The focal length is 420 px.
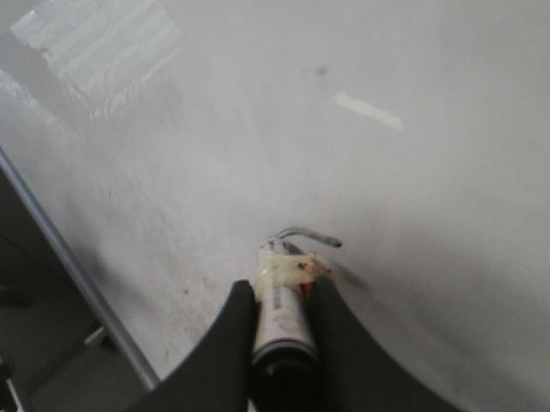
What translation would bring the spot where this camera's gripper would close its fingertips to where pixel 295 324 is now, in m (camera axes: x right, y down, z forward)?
(0.003, -0.003, -0.023)

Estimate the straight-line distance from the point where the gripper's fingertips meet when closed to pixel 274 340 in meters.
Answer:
0.03

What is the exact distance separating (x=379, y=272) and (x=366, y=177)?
0.04 meters

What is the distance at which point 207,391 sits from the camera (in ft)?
0.22

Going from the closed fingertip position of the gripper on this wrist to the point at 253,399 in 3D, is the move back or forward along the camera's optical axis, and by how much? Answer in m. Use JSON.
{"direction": "back", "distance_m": 0.033}

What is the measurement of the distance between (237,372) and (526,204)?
135 millimetres

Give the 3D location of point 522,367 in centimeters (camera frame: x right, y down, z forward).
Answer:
(8.8, 6.1, 15.3)

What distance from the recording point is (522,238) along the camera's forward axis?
159 mm

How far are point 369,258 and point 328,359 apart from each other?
0.374ft

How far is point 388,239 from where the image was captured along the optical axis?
0.18 m

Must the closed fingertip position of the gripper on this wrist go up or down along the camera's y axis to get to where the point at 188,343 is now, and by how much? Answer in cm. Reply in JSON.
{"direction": "down", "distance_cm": 5.2}

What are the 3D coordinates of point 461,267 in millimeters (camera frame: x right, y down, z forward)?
(73, 28, 168)

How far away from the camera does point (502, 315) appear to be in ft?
0.52

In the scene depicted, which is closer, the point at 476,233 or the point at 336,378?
the point at 336,378

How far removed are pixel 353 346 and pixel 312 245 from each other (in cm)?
12.2

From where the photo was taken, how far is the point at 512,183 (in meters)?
0.16

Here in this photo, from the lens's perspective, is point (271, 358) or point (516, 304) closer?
point (271, 358)

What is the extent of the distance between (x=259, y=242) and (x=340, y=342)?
12.4 cm

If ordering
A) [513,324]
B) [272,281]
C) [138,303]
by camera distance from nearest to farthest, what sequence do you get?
1. [272,281]
2. [513,324]
3. [138,303]

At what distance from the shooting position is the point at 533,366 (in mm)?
151

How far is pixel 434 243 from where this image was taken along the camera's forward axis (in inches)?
6.86

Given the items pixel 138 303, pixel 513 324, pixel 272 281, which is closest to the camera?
pixel 272 281

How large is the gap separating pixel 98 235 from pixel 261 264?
0.648ft

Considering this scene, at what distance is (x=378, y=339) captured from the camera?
18.1cm

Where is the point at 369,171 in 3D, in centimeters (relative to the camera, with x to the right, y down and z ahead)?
(4.0, -1.1, 18.4)

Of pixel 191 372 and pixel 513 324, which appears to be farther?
pixel 513 324

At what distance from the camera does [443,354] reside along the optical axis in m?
0.17
